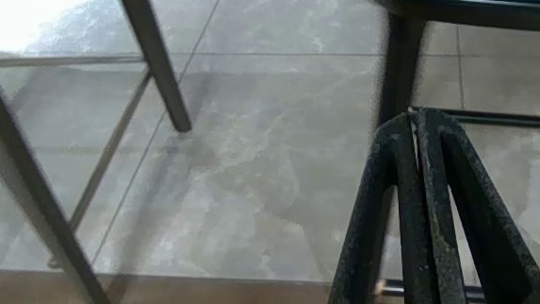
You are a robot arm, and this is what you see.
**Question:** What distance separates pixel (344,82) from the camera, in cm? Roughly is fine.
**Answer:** 125 centimeters

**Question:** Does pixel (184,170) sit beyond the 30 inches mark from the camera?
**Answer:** yes

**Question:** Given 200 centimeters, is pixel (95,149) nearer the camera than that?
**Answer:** yes

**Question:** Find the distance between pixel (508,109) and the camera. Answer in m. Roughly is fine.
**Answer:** 1.12 meters

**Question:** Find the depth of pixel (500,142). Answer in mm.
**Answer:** 1060 millimeters

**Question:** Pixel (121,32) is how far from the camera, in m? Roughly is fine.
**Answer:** 1.51 meters

